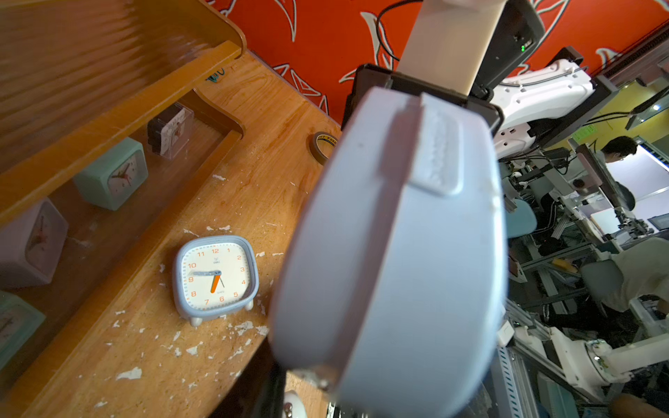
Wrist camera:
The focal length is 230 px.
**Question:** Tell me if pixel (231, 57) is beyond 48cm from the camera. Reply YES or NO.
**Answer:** NO

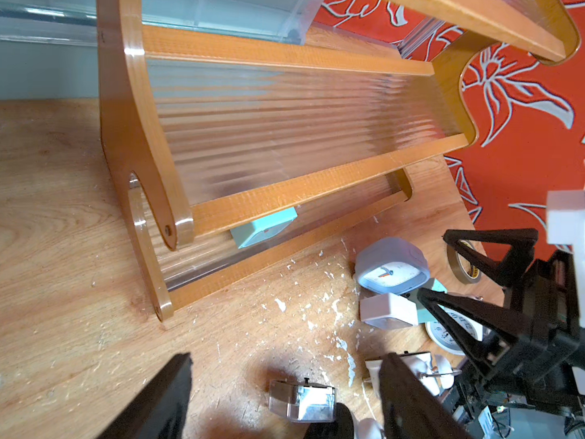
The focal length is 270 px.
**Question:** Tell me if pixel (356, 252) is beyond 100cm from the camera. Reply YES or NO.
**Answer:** NO

